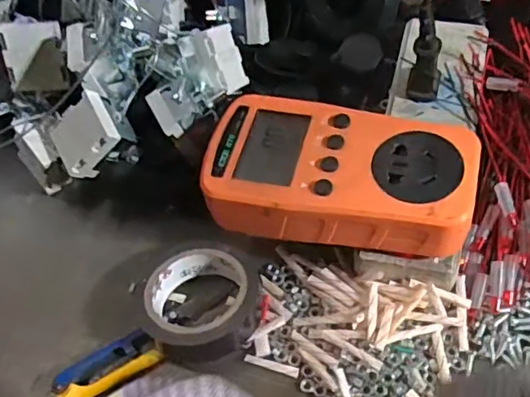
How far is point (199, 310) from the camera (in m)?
0.269
